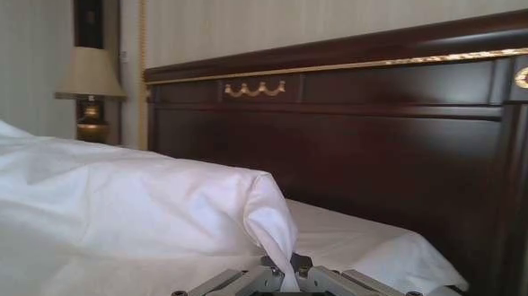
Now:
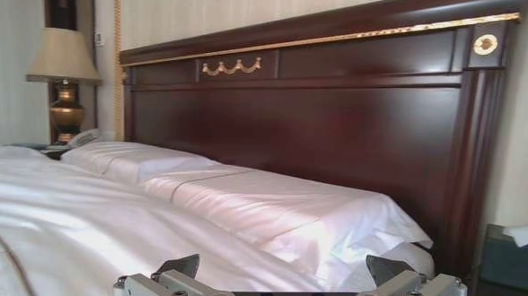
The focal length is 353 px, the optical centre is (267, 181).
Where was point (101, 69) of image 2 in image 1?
[125, 86]
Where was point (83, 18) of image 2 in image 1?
[110, 35]
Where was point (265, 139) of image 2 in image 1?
[288, 164]
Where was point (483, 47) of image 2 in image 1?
[526, 80]
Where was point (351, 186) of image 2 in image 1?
[378, 217]
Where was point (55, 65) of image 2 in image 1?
[82, 83]
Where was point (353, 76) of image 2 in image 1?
[381, 104]
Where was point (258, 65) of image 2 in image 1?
[281, 89]
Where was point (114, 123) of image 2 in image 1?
[138, 139]
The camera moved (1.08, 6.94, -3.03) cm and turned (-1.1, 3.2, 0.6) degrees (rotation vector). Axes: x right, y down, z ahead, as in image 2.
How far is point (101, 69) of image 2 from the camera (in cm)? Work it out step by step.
In image 1: (125, 86)
Lens distortion: small
Without the rotation = (125, 86) rotated by (1.1, -3.2, -0.6) degrees = (100, 78)
Disparity in y = 78 - 69 = 9 px, too small to triangulate
Estimated depth ≈ 234.1 cm
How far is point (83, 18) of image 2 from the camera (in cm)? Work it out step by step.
In image 1: (110, 35)
Lens distortion: small
Without the rotation = (110, 35) rotated by (1.1, -3.2, -0.6) degrees = (83, 25)
Disparity in y = 25 - 18 = 7 px, too small to triangulate
Estimated depth ≈ 244.2 cm
